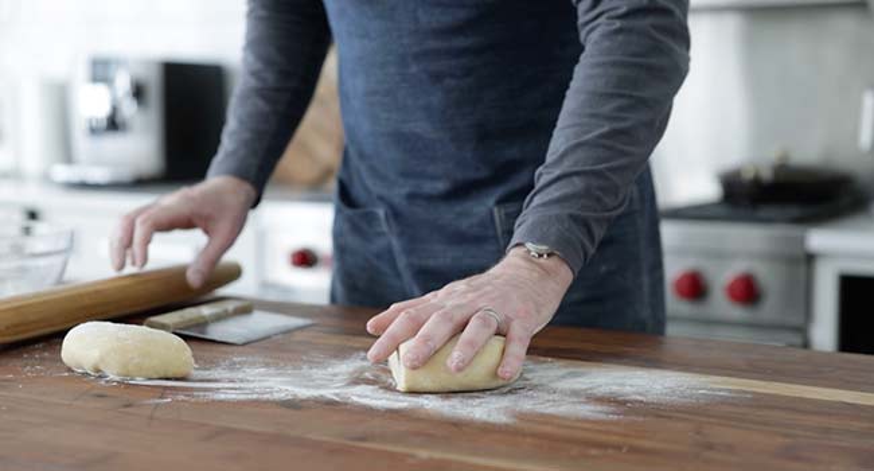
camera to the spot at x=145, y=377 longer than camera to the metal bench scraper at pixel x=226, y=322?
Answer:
Nope.
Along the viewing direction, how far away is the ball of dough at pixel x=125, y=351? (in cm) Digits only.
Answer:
143.7
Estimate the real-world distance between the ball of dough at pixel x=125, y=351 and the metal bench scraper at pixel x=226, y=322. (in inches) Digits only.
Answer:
8.8
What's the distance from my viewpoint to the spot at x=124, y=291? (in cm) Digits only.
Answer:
166.0
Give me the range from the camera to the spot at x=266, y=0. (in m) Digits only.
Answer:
2.012
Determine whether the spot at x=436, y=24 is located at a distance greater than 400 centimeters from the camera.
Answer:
Nope.
